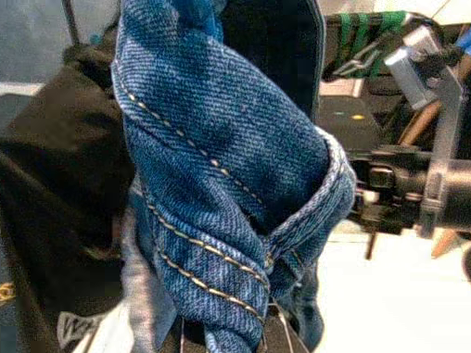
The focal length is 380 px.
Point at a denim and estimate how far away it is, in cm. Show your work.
Pixel: (248, 187)
Opposite edges: (149, 230), (353, 186)
Size in pixels = sqrt((353 - 149)^2 + (230 - 186)^2) = 209 px
Physical size ≈ 5.0 cm
Depth = focal length * physical size / size in pixels = 380 * 5.0 / 209 = 9.1 cm
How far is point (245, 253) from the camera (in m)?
0.079
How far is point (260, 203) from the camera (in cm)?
8.6
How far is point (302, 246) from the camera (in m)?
0.095
